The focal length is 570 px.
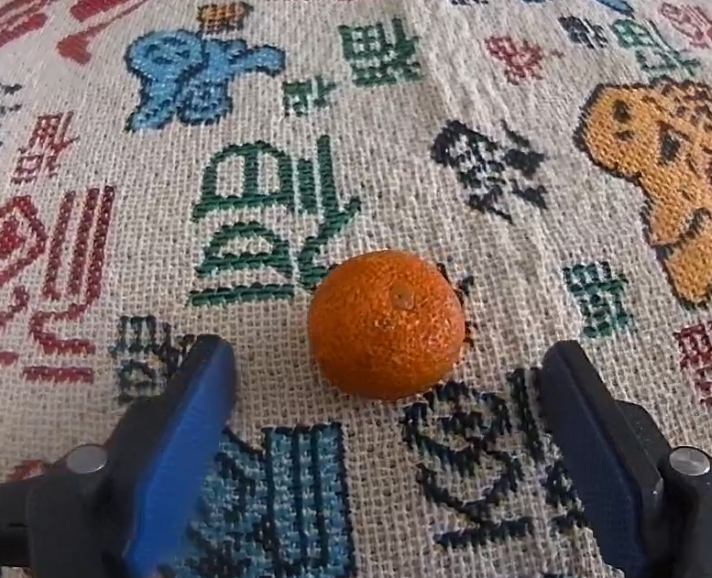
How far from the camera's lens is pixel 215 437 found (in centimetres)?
10.6

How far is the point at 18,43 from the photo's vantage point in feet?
0.64

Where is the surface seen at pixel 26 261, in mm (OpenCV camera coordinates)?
(-94, -5, 143)

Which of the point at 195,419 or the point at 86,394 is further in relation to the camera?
the point at 86,394

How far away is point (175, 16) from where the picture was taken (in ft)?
0.66

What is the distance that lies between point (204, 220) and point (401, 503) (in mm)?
89

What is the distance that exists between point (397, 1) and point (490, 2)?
4.0 cm

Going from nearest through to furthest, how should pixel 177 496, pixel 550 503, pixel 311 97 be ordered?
pixel 177 496 → pixel 550 503 → pixel 311 97

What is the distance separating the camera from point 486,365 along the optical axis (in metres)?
0.13

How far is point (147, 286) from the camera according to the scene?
0.14 m

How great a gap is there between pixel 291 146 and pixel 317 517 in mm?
104

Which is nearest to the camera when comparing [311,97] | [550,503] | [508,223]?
[550,503]

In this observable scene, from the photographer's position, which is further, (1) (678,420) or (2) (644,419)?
(1) (678,420)

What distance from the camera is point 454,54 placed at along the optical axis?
0.599ft

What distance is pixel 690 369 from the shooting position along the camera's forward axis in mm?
124

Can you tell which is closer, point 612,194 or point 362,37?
point 612,194

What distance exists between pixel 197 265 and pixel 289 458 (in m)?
0.06

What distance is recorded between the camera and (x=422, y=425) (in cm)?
12.1

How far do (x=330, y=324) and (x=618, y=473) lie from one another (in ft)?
0.20

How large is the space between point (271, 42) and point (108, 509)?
6.65 inches

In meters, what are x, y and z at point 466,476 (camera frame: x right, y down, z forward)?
(0.023, 0.041, 0.115)

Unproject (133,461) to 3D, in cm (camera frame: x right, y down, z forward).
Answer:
(-3.3, 2.7, 7.8)

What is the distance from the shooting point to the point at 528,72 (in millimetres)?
182
